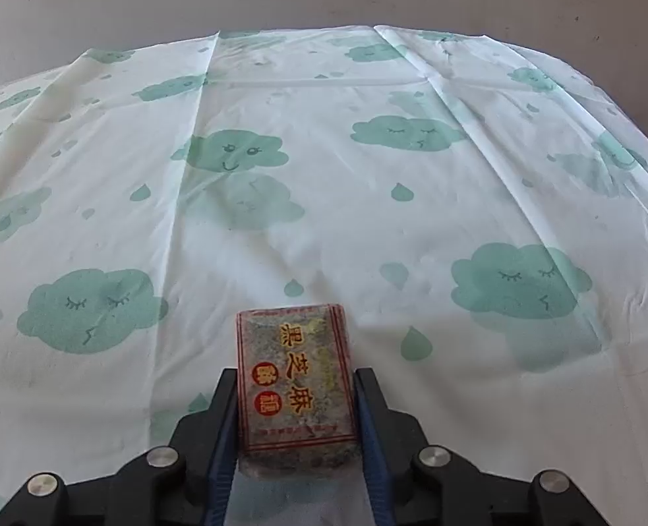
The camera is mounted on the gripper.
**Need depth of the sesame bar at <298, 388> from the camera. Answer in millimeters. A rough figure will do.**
106

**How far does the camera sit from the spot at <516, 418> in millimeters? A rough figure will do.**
123

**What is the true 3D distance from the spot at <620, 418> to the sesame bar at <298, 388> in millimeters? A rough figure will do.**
128

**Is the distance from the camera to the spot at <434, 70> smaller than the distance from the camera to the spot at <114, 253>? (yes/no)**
no

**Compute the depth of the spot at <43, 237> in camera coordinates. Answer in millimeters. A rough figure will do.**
176

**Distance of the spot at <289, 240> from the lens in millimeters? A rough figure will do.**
176

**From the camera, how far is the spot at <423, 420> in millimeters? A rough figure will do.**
123

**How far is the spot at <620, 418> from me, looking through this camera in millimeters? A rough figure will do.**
119

